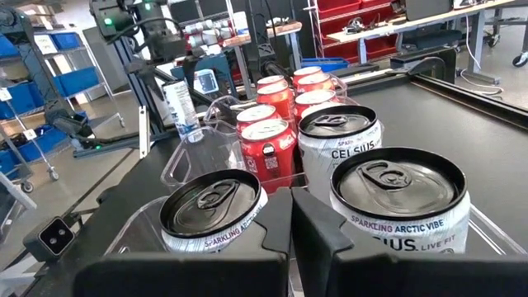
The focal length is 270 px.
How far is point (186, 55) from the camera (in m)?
0.621
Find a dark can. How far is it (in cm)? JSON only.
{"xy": [400, 195], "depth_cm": 11.0}
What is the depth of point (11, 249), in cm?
203.4
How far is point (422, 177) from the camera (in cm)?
11.8
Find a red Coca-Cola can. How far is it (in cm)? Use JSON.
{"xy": [261, 112], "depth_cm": 35.4}
